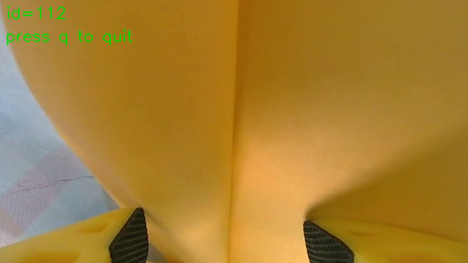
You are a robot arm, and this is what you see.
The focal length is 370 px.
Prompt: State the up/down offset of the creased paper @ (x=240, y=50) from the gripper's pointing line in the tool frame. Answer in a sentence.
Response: Nudge it 1.9 in up.

